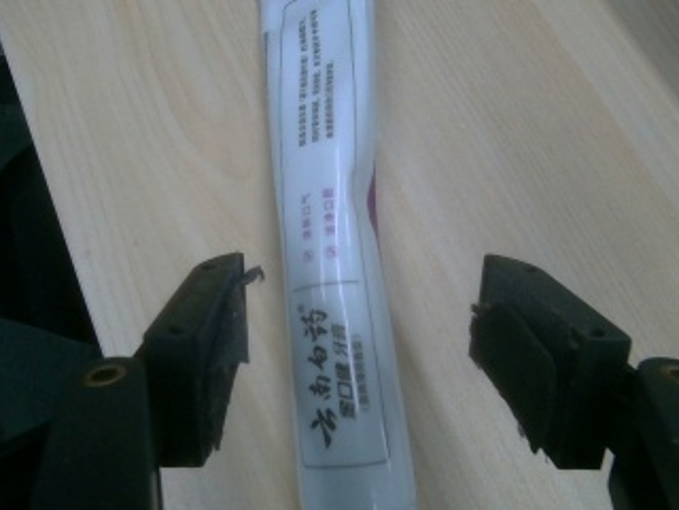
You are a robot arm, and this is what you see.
Prompt: What depth does the camera see pixel <559, 41> at? Give it in millimetres.
Response: Roughly 176 mm.

Prompt: Let me know whether the toothpaste tube is farther from the camera than 60 mm.
Response: Yes.

